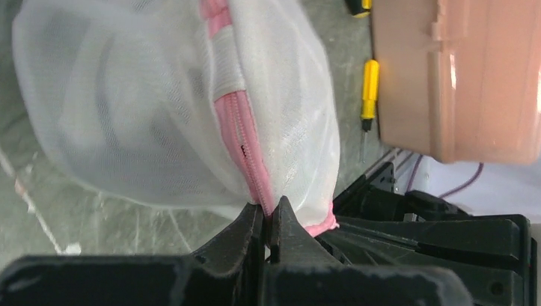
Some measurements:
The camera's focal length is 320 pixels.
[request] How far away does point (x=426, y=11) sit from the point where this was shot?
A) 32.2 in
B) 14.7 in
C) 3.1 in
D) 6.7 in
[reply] B)
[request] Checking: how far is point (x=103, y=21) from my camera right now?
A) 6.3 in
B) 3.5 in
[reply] A)
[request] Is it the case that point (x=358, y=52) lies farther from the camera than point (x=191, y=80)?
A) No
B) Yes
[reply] B)
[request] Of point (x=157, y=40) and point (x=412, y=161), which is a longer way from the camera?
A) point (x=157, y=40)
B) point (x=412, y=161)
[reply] B)
